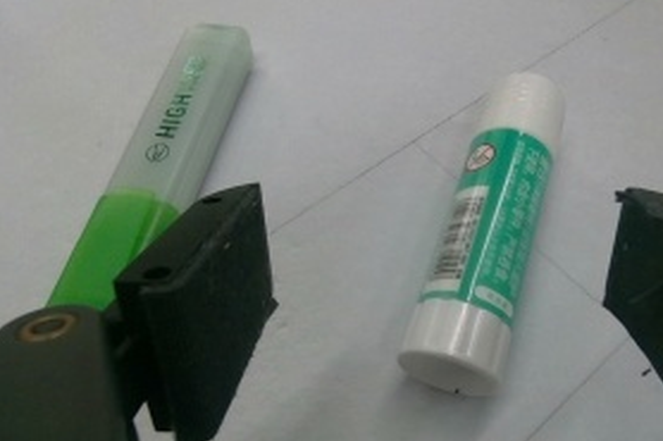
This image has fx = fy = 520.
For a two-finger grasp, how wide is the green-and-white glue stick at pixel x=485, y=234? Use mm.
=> 22
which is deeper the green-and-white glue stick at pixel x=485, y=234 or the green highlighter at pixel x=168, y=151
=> green highlighter
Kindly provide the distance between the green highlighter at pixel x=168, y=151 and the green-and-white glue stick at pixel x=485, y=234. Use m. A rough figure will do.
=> 0.10
